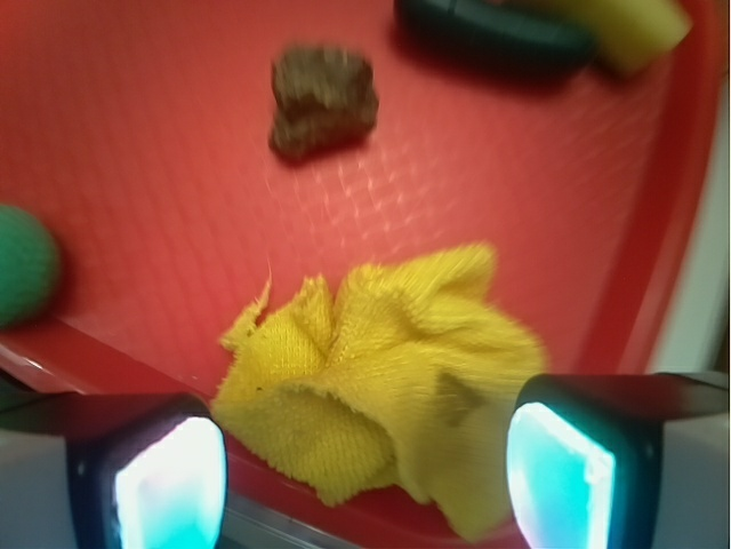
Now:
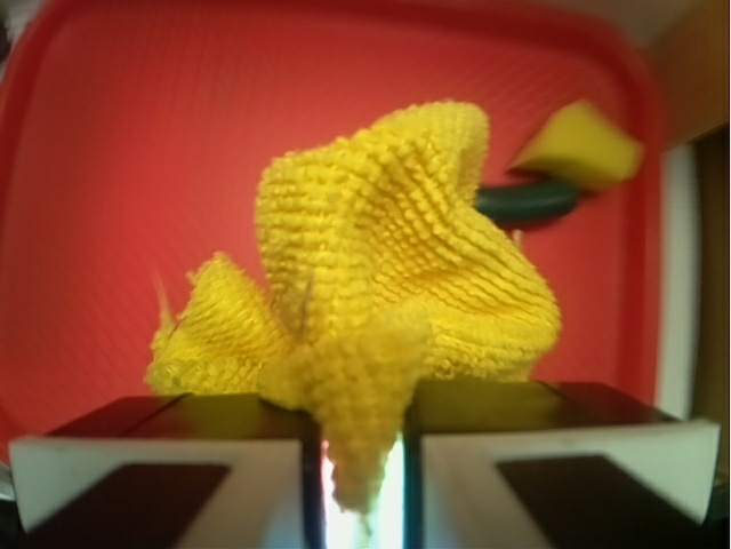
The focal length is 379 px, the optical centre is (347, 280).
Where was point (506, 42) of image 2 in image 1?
out of view
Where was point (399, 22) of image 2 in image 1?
out of view
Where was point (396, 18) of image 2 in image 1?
out of view
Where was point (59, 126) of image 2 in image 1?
out of view
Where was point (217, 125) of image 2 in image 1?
out of view
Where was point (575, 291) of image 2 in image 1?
[546, 195]
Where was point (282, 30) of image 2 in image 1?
out of view
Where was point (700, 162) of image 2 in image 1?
out of view
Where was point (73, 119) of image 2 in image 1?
out of view
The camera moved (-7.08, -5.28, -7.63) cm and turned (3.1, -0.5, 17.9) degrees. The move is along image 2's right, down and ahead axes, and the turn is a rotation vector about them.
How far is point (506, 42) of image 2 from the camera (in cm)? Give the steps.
In image 1: out of view, so can't triangulate
Depth by eye ≈ 22.5 cm
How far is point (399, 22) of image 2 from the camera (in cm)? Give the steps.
In image 1: out of view, so can't triangulate
Depth by eye ≈ 22.3 cm
